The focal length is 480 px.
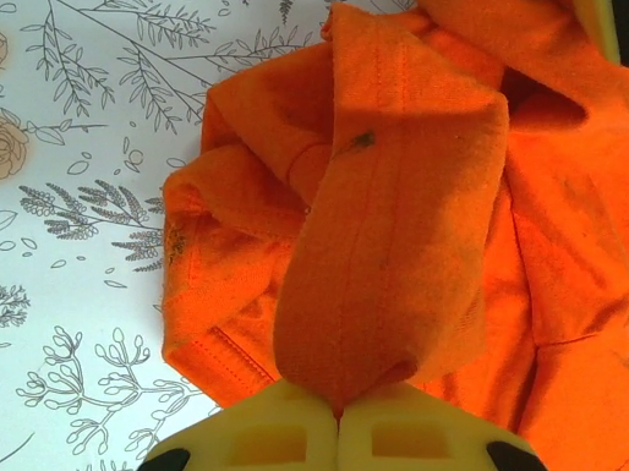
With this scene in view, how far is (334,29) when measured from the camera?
0.14 metres

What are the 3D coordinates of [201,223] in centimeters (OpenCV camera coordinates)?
(-4.3, -0.5, 18.4)

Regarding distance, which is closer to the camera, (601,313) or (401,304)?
(401,304)

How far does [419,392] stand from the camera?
80 millimetres

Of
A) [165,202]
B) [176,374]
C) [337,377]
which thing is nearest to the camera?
[337,377]

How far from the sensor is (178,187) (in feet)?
0.59

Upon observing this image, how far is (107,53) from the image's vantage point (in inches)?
7.81

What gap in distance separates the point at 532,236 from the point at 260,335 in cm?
12.6

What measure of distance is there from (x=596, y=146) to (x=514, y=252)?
0.194 feet

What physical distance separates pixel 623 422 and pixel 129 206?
0.782ft

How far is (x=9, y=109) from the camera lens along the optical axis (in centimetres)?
19.5

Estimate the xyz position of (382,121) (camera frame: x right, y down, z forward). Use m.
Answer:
(0.018, -0.031, 0.127)

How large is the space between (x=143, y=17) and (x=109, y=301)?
12.1 centimetres

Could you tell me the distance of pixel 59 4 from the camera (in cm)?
19.6

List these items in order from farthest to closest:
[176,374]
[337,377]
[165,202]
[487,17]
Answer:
[176,374] → [165,202] → [487,17] → [337,377]

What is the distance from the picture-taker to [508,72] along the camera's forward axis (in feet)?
0.55

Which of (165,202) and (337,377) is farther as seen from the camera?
(165,202)

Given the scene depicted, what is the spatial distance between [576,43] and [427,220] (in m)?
0.10

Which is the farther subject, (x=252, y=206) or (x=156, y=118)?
(x=156, y=118)

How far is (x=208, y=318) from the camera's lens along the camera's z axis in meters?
0.18

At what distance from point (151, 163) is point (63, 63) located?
55mm

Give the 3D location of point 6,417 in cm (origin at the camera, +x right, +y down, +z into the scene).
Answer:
(-12.5, 7.4, 19.8)

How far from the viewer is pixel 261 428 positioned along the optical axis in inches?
2.83
